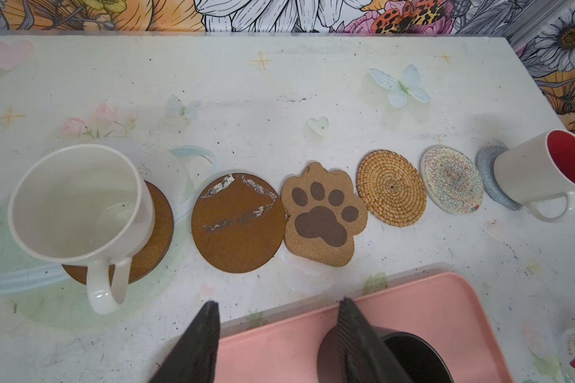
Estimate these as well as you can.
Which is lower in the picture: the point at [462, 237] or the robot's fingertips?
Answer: The robot's fingertips are lower in the picture.
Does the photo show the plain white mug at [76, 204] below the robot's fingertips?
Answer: No.
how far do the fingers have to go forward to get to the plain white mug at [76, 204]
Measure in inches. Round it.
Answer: To be level with the plain white mug at [76, 204], the gripper must still advance 5 inches.
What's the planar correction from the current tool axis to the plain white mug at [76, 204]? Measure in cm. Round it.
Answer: The alignment correction needed for the plain white mug at [76, 204] in the end effector's frame is 18 centimeters left and 5 centimeters down.
